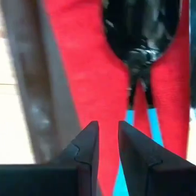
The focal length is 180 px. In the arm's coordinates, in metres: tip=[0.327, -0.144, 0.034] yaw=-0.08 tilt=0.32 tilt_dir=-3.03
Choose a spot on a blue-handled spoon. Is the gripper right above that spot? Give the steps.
Blue-handled spoon: pixel (139, 32)
Where the gripper would land: (118, 112)
Gap right in the picture: about 0.011 m
Gap up in the picture: about 0.056 m
Picture right, in the arm's axes = (cos(yaw), sin(yaw)) = (cos(-0.08), sin(-0.08)) = (0.997, -0.080)
Picture up, in the arm's axes = (-sin(yaw), cos(yaw)) = (0.080, 0.997)
Move = gap right * picture right + gap up * picture up = 0.011 * (0.997, -0.080) + 0.056 * (0.080, 0.997) = (0.015, 0.055) m
Goal = tip + move = (0.327, -0.144) + (0.015, 0.055) = (0.342, -0.089) m
Length of the move = sqrt(0.015^2 + 0.055^2) = 0.057 m
Lined up (within 0.02 m)? 0.057 >= 0.02, so no
